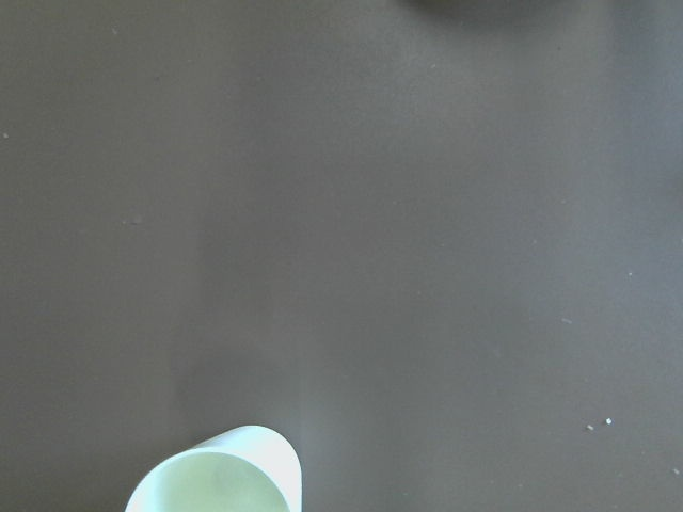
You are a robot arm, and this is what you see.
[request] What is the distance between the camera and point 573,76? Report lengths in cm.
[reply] Depth: 30.3cm.
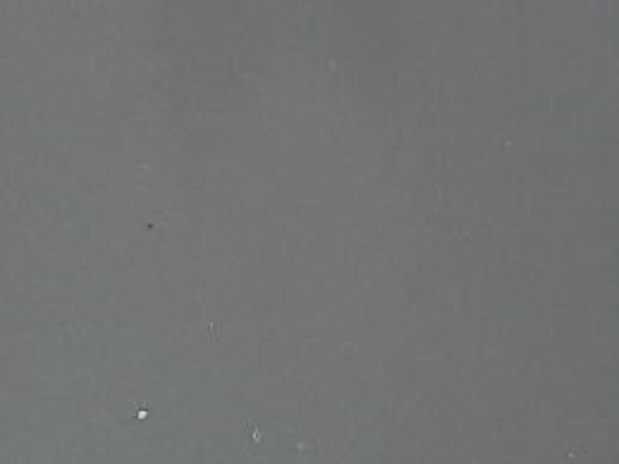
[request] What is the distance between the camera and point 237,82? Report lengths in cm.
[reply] Depth: 36.7cm.
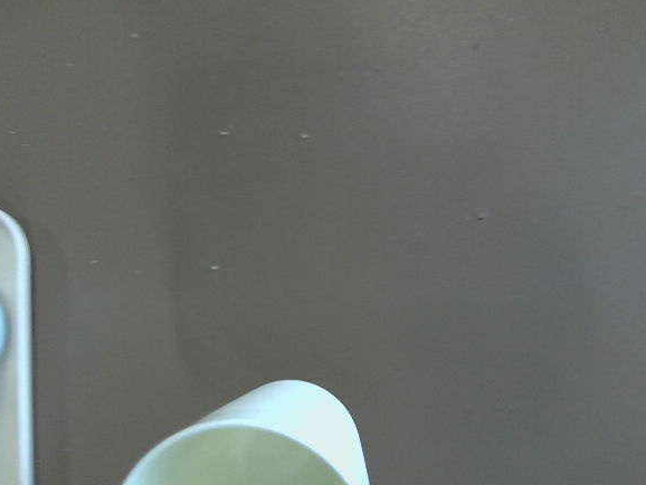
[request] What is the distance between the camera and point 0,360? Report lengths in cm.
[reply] Depth: 29.4cm.
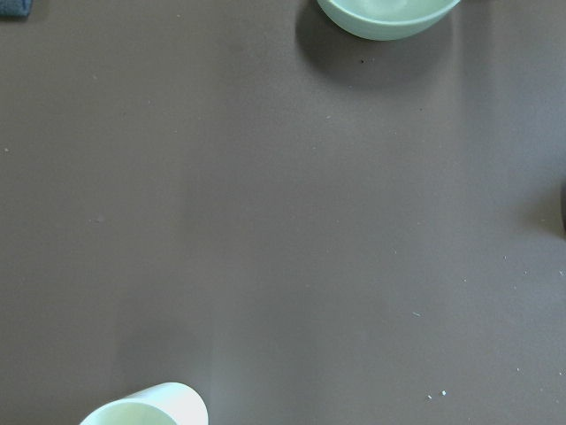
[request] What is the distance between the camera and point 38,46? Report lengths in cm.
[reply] Depth: 36.6cm.
